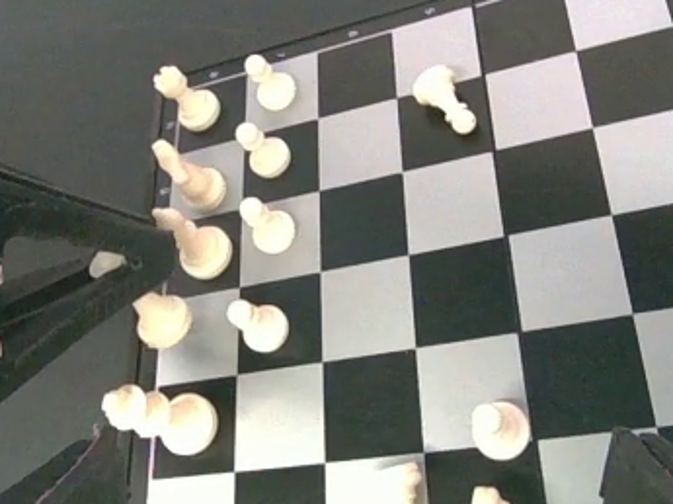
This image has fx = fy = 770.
Q: Is the closest approach of the TCP's axis to the cream-white rook located at <201, 186> within 3.8 cm?
A: No
Q: how far is the tiny cream-white pawn located at <197, 104> in front of gripper along the direction its pointing
A rough figure will do.
A: Around 22 cm
Q: The board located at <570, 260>: how far in front of the fingers, along the direction the hand points? A rough figure will do.
A: Around 13 cm
Q: Which way is the tiny cream-white pawn located at <197, 104> from the fingertips, left or right, and how far? A rough figure will do.
A: 6 cm left
Q: What's the forward offset of the cream-white rook located at <201, 186> from the fingertips along the tool axis? A rough figure will do.
A: Around 19 cm
